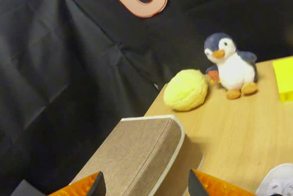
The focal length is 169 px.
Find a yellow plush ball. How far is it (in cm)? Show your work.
Pixel: (186, 90)
Edges: (164, 90), (208, 90)
Size in pixels = 208 - 164 = 44 px
Actual size ~ 15.6 cm
Depth = focal length * actual size / size in pixels = 169 * 15.6 / 44 = 59.9 cm
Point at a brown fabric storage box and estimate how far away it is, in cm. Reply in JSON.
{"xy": [138, 165], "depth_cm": 28.0}
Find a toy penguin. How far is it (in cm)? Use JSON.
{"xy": [231, 65], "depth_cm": 46.5}
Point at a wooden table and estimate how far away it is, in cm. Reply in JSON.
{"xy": [272, 139], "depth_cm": 30.4}
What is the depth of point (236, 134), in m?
0.390
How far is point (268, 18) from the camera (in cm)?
42.9
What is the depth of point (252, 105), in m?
0.425
